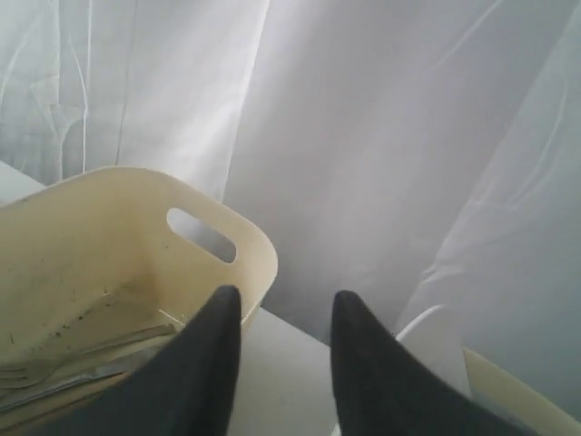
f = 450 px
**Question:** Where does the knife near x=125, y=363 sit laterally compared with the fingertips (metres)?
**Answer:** left: 0.146 metres

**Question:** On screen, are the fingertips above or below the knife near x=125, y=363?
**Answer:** above

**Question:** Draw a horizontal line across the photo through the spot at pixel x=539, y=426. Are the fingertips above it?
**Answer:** yes

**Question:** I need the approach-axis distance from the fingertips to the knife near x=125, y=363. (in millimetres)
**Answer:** about 234 millimetres

